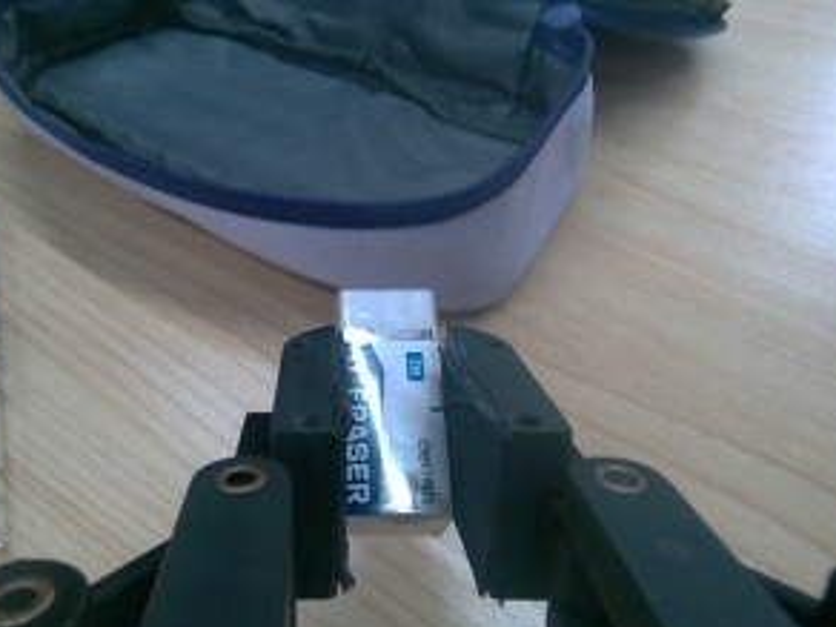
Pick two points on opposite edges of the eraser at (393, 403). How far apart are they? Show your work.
Physical size ~ 3.6 cm
Opposite edges: (389, 291), (399, 523)
Size in pixels = sqrt((399 - 389)**2 + (523 - 291)**2) = 232 px
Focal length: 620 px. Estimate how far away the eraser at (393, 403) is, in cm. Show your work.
Distance from the camera = focal length * physical size / size in pixels = 620 * 3.6 / 232 = 9.6 cm
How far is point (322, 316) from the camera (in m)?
0.181
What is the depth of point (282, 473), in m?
0.067
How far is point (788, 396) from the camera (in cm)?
15.2
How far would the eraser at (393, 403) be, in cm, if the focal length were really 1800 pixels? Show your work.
Distance from the camera = focal length * physical size / size in pixels = 1800 * 3.6 / 232 = 27.9 cm
